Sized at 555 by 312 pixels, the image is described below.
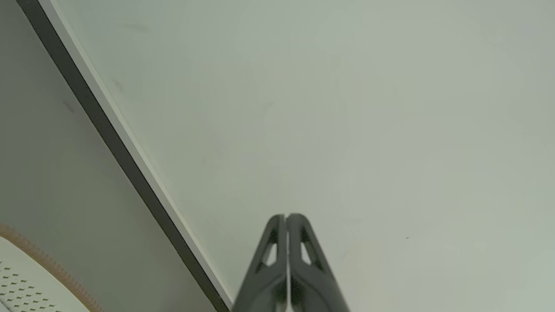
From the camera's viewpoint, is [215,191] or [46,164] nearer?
[46,164]

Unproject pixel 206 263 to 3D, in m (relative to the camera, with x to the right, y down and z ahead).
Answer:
(-0.195, 0.295, 0.838)

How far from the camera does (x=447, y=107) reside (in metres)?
0.607

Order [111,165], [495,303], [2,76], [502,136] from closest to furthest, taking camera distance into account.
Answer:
1. [2,76]
2. [502,136]
3. [111,165]
4. [495,303]

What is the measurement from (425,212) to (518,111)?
26.7 cm

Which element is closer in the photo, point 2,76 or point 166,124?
point 2,76

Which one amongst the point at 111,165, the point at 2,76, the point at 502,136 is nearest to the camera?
the point at 2,76

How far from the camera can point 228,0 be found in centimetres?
56.6

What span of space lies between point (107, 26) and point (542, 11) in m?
0.744

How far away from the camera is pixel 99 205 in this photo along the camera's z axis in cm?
64.5

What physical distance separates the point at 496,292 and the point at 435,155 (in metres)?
0.482

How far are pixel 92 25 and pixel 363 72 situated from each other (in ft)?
1.649

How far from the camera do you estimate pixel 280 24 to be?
0.574 m

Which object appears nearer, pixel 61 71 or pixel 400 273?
pixel 61 71

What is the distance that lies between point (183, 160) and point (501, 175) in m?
0.688

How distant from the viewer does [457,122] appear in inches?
24.27

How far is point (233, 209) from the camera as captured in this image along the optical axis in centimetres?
76.1

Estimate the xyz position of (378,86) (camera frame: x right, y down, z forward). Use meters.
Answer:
(0.187, -0.127, 0.603)

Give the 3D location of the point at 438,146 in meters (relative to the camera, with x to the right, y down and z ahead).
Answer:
(0.326, -0.019, 0.641)

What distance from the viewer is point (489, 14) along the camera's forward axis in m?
0.535

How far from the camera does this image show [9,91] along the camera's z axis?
1.758 feet

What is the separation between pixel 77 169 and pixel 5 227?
312 mm

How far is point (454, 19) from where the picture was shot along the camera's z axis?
544mm
